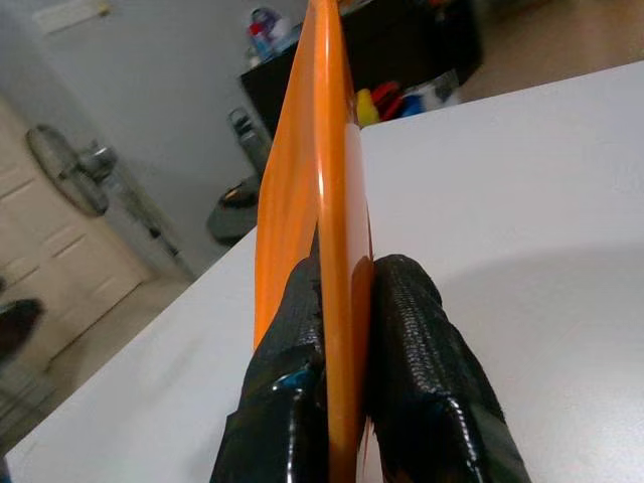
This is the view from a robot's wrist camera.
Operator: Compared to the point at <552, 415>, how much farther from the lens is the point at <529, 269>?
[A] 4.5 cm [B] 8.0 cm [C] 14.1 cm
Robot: B
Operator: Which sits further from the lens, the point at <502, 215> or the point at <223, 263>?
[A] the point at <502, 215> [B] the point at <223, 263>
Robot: B
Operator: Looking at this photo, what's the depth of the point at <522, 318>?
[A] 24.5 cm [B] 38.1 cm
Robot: A
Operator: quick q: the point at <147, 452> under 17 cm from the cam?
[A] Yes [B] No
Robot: B
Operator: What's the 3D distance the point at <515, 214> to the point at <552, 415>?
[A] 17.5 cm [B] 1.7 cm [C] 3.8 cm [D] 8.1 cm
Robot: A
